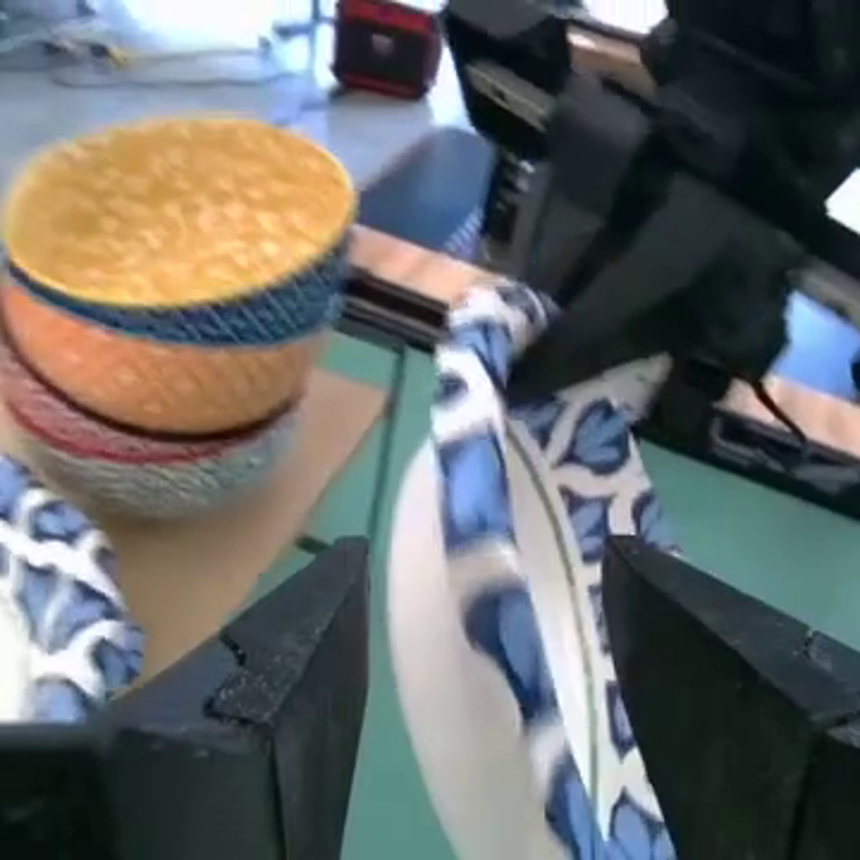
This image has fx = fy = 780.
Q: The bowl seen at <149, 476>: how far in front of the fingers, along the direction the hand points?
A: 166 millimetres
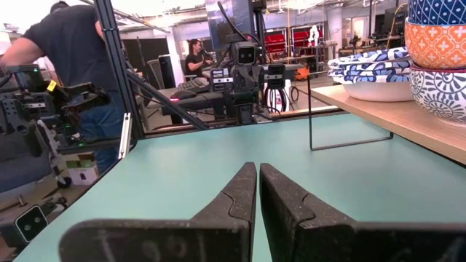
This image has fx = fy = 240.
Q: The bowl seen at <435, 42>: how far in front of the fingers, along the direction the hand points?
A: 131 millimetres
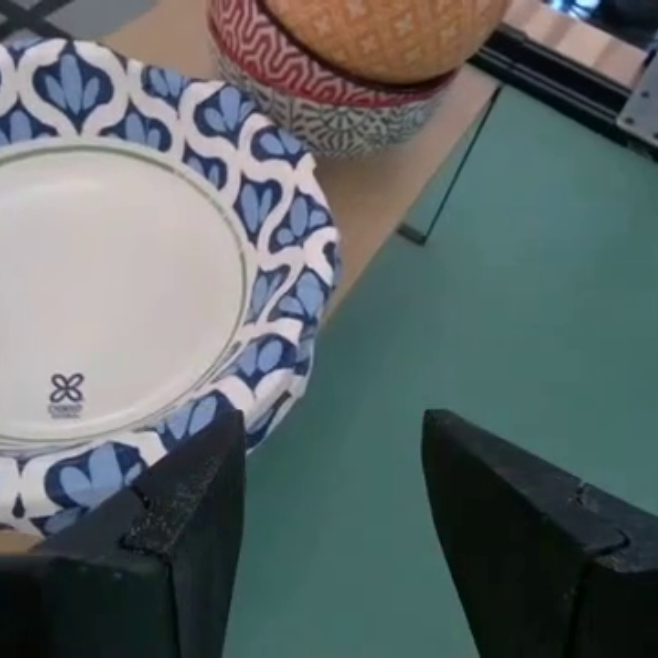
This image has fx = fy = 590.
Q: The red-patterned bowl seen at <262, 46>: how far in front of the fingers, along the direction the hand points?
A: 168 millimetres
